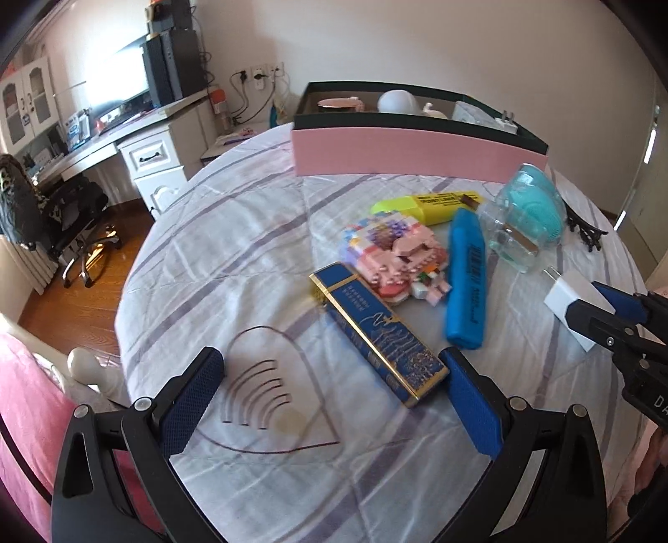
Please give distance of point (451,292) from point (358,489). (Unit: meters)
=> Best guess: 0.103 m.
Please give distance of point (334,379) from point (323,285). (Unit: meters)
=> Best guess: 0.044 m.
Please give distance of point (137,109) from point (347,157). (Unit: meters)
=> Best guess: 1.473 m.
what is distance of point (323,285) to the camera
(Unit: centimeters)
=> Roughly 12.2 cm.
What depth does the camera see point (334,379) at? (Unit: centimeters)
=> Approximately 10.4 cm.
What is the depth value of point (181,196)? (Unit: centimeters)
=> Roughly 21.6 cm.
